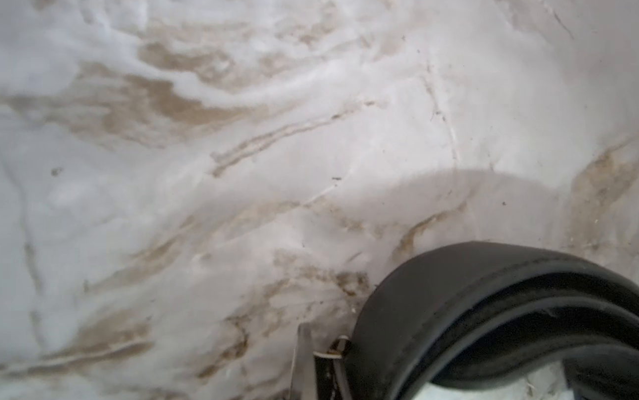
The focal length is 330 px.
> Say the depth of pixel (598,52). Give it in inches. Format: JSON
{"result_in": 5.1}
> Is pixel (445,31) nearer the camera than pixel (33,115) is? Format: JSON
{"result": false}
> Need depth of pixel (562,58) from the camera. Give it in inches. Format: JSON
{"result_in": 4.9}
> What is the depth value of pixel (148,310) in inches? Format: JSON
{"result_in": 3.3}
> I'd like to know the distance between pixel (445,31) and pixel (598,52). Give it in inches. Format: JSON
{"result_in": 2.7}
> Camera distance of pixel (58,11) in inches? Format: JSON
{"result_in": 3.2}
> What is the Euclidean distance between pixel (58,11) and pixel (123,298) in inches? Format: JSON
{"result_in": 2.5}
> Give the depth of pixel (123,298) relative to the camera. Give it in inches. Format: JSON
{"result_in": 3.3}
